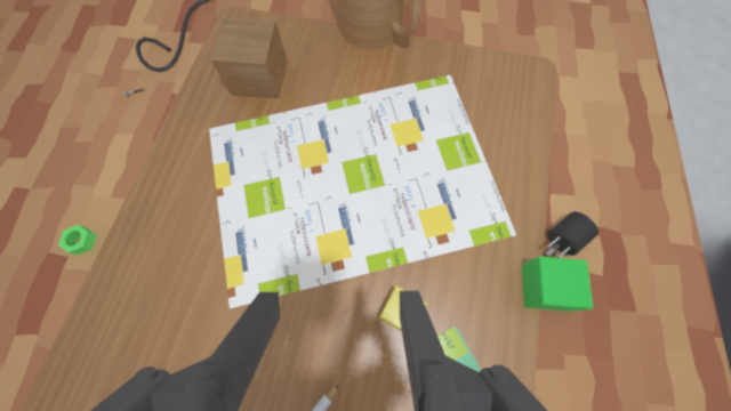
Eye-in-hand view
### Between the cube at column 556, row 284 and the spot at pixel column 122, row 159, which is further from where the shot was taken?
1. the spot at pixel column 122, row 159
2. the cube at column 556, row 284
1

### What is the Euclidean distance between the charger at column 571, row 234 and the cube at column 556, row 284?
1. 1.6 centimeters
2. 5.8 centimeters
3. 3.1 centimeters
2

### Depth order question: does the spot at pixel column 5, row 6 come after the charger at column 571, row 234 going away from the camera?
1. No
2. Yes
2

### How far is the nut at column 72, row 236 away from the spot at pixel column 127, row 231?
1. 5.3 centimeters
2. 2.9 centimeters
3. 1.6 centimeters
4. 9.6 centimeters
1

